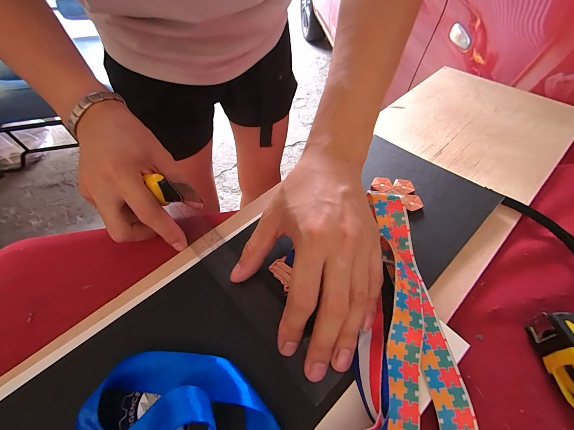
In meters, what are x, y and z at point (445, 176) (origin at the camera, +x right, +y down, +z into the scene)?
(0.168, -0.041, 0.280)

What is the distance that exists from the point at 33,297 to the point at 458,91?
1.844ft

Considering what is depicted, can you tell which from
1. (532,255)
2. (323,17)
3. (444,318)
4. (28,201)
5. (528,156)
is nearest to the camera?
(444,318)

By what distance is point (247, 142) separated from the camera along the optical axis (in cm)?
55.8

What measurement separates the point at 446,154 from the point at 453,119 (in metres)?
0.08

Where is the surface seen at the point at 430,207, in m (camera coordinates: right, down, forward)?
(0.142, -0.007, 0.260)

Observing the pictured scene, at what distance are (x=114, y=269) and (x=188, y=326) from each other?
10.0cm

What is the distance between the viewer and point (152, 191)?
0.23 m

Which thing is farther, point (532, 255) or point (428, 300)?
point (532, 255)

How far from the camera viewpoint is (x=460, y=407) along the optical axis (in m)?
0.17

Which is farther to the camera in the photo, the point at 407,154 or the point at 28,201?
the point at 28,201

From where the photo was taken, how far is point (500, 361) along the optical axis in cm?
19.0

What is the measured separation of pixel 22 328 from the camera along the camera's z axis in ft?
0.70

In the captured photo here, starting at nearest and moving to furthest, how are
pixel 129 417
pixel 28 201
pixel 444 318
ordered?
pixel 129 417 < pixel 444 318 < pixel 28 201

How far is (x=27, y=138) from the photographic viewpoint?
1.39 meters

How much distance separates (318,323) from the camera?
0.17 metres

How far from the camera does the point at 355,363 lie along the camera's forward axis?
0.599 ft

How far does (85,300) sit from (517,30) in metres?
1.14

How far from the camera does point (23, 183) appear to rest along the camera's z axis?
4.468 feet

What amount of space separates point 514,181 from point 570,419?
208 millimetres

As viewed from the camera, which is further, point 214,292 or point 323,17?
point 323,17

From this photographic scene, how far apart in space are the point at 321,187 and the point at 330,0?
1.70 metres

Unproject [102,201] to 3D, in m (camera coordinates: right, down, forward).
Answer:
(-0.157, -0.011, 0.224)
